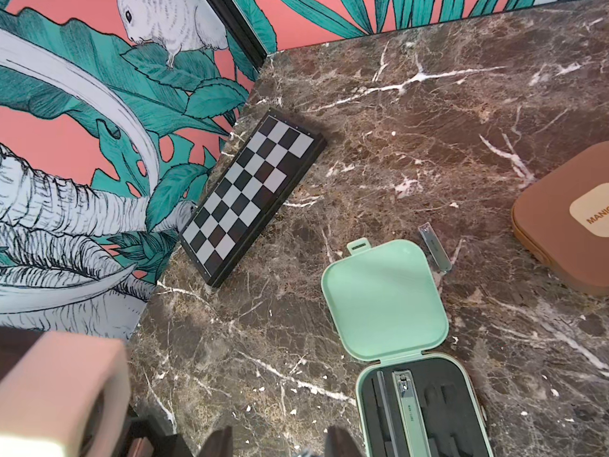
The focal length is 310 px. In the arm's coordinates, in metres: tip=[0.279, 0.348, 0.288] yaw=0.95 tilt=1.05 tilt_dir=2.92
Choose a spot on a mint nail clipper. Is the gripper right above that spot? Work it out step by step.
Mint nail clipper: at (414, 419)
Going straight down, the gripper lands at: (440, 433)
Gap right in the image ≈ -0.019 m
Gap up in the image ≈ 0.011 m
Image right, in the arm's axes = (cos(yaw), sin(yaw)) = (cos(0.95), sin(0.95)) = (0.582, 0.813)
Image up, in the arm's axes = (-sin(yaw), cos(yaw)) = (-0.813, 0.582)
Move = gap right × image right + gap up × image up = -0.019 × (0.582, 0.813) + 0.011 × (-0.813, 0.582) = (-0.020, -0.009) m
Goal = tip + move = (0.279, 0.348) + (-0.020, -0.009) = (0.259, 0.339) m
Length of the move = √((-0.020)² + (-0.009)²) = 0.022 m
Lined up (within 0.02 m)? 0.022 ≥ 0.02, so no
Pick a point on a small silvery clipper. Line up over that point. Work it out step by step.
Small silvery clipper: at (435, 247)
Going straight down, the gripper lands at: (440, 433)
Gap right in the image ≈ 0.031 m
Gap up in the image ≈ 0.173 m
Image right, in the arm's axes = (cos(yaw), sin(yaw)) = (cos(0.95), sin(0.95)) = (0.582, 0.813)
Image up, in the arm's axes = (-sin(yaw), cos(yaw)) = (-0.813, 0.582)
Move = gap right × image right + gap up × image up = 0.031 × (0.582, 0.813) + 0.173 × (-0.813, 0.582) = (-0.123, 0.126) m
Goal = tip + move = (0.279, 0.348) + (-0.123, 0.126) = (0.156, 0.474) m
Length of the move = √((-0.123)² + 0.126²) = 0.176 m
Already lined up (within 0.02 m)? 0.176 ≥ 0.02, so no
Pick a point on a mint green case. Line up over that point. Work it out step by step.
Mint green case: at (384, 298)
Going straight down, the gripper lands at: (440, 433)
Gap right in the image ≈ -0.020 m
Gap up in the image ≈ 0.114 m
Image right, in the arm's axes = (cos(yaw), sin(yaw)) = (cos(0.95), sin(0.95)) = (0.582, 0.813)
Image up, in the arm's axes = (-sin(yaw), cos(yaw)) = (-0.813, 0.582)
Move = gap right × image right + gap up × image up = -0.020 × (0.582, 0.813) + 0.114 × (-0.813, 0.582) = (-0.104, 0.050) m
Goal = tip + move = (0.279, 0.348) + (-0.104, 0.050) = (0.175, 0.398) m
Length of the move = √((-0.104)² + 0.050²) = 0.115 m
Already lined up (within 0.02 m)? 0.115 ≥ 0.02, so no
